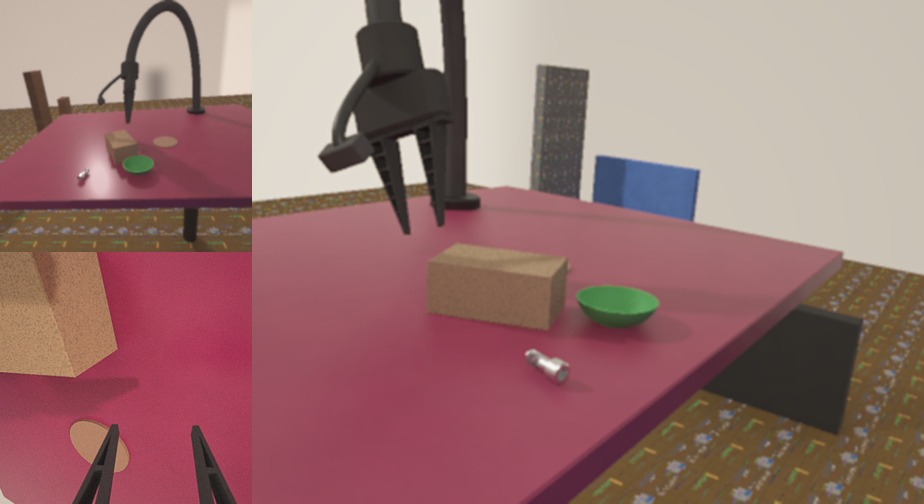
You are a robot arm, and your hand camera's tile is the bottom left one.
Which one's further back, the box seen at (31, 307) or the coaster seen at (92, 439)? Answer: the coaster
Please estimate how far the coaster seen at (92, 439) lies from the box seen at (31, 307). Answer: 175 millimeters
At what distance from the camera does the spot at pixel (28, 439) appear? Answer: 340 millimeters
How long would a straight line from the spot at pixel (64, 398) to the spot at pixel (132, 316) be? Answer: 138 millimeters
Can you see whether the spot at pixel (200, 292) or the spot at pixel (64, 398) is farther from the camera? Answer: the spot at pixel (64, 398)
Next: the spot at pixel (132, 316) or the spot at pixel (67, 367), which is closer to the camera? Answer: the spot at pixel (67, 367)
